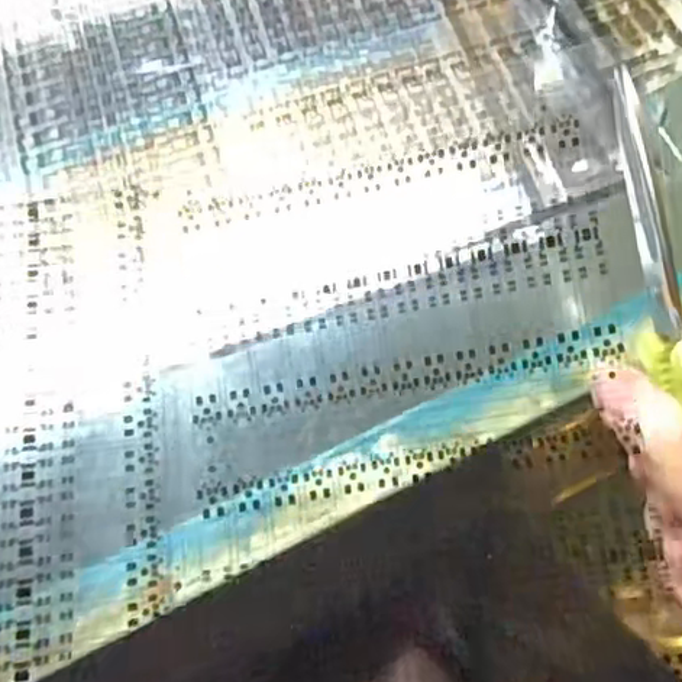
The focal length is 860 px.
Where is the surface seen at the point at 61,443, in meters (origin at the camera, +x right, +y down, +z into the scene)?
(-0.084, 0.029, 0.289)

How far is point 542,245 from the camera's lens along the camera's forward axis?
1.011 feet

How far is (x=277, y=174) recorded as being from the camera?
0.331 metres

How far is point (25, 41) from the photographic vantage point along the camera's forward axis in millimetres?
373

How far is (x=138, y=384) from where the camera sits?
0.294 meters

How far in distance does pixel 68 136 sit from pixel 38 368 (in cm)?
10.6

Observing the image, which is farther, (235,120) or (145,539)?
(235,120)

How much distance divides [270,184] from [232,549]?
0.425ft

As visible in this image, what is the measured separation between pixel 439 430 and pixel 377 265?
0.062m

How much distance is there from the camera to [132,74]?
0.362 metres

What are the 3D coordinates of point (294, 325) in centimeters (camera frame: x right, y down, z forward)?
(-1.4, -0.7, 30.2)

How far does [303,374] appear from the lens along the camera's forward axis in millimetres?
301

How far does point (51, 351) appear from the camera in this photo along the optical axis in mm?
296

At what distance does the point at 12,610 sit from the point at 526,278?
188mm

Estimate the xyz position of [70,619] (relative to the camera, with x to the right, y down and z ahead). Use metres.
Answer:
(-0.075, 0.077, 0.277)

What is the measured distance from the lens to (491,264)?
0.311 metres

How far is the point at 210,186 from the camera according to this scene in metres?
0.331

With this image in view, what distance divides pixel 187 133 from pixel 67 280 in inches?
3.15

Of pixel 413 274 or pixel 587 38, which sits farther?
pixel 587 38

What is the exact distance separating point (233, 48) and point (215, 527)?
0.197 m
